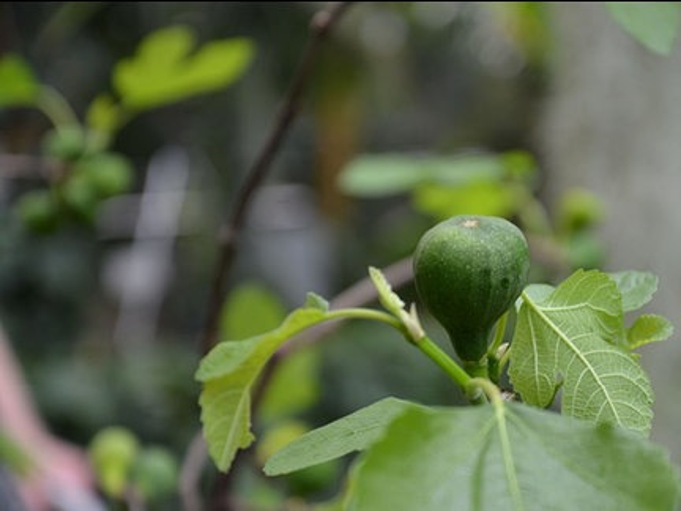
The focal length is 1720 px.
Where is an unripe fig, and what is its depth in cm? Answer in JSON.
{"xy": [470, 276], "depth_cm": 48.8}
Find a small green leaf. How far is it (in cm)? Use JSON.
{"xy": [580, 354], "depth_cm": 49.5}
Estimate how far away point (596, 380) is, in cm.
49.1
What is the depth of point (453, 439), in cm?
44.0
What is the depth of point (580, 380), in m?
0.49
